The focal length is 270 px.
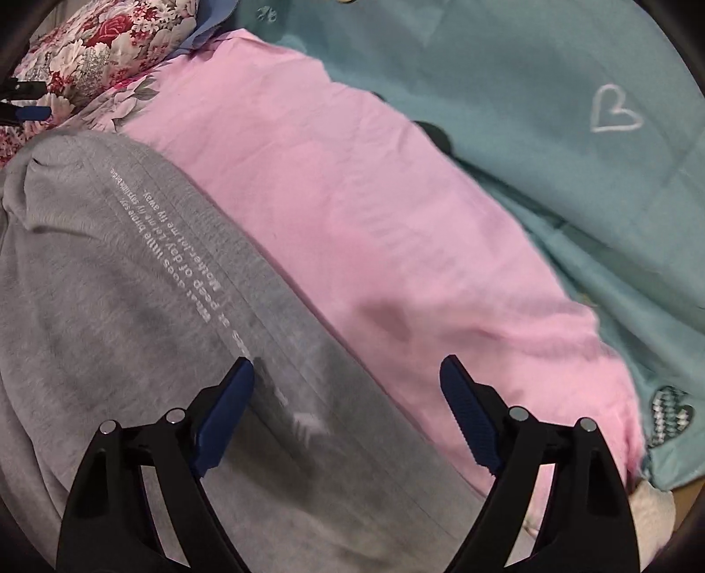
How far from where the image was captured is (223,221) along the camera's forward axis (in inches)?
5.45

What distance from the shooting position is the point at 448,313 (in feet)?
0.522

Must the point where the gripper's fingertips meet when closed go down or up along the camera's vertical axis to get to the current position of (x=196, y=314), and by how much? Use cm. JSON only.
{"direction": "up", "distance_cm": 2.4}

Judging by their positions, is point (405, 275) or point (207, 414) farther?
point (405, 275)

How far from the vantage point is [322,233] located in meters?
0.165

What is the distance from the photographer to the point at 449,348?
0.151 metres

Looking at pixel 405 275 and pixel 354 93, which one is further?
pixel 354 93

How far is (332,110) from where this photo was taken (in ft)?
0.708

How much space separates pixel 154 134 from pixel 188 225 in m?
0.148

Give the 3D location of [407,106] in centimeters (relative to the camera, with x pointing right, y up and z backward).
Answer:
(5.6, 17.4, -21.5)

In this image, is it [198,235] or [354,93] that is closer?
[198,235]

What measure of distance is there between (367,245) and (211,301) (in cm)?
9.6

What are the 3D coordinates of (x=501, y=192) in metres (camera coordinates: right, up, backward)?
(0.130, 0.082, -0.197)

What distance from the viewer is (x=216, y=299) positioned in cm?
12.0

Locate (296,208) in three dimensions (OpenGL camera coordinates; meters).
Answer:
(-0.034, 0.051, -0.169)

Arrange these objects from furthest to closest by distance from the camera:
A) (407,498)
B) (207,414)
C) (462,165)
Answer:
1. (462,165)
2. (407,498)
3. (207,414)

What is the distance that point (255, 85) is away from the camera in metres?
0.205

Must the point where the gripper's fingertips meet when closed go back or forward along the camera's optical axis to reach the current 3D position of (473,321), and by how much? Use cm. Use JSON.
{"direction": "forward", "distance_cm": 3.0}

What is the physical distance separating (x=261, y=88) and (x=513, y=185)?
249 millimetres

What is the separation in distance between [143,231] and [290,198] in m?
0.096

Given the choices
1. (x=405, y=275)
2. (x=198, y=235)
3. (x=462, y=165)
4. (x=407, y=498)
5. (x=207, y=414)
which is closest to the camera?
(x=207, y=414)

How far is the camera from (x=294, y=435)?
10.8cm

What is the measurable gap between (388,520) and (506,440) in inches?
3.33

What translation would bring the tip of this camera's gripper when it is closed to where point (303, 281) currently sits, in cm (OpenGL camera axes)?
(-2.7, 4.0, -2.3)

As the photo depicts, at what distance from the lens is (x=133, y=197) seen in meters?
0.123

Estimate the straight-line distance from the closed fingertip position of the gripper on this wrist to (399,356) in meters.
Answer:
0.032

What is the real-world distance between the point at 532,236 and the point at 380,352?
0.166 meters
